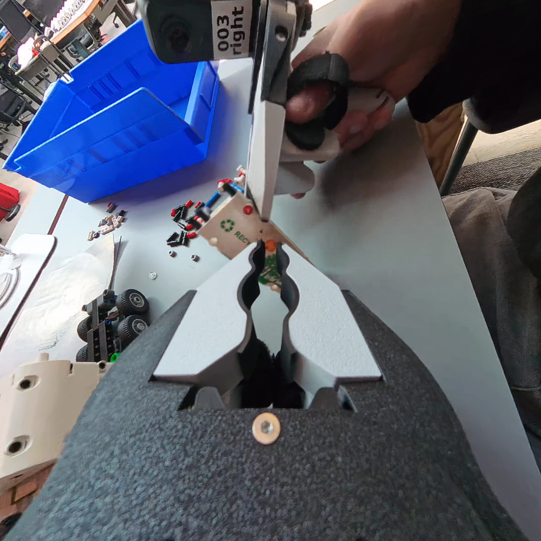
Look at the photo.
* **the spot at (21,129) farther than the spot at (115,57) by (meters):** 3.340
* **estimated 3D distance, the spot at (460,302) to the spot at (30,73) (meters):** 3.358
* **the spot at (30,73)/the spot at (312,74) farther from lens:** spot at (30,73)
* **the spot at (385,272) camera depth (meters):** 0.172
